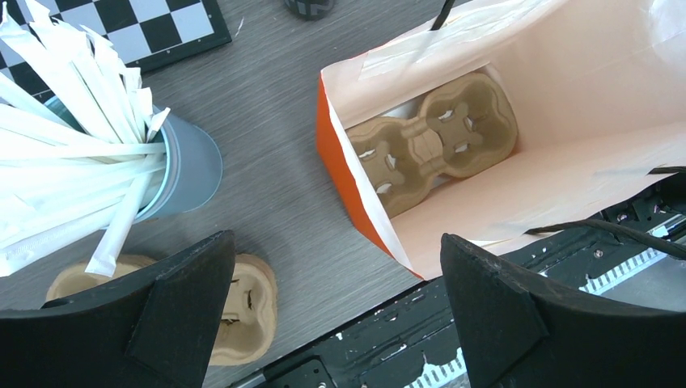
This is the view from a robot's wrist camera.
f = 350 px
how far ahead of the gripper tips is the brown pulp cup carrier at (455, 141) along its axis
Still 248 mm.
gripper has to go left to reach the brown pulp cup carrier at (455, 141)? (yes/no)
No.
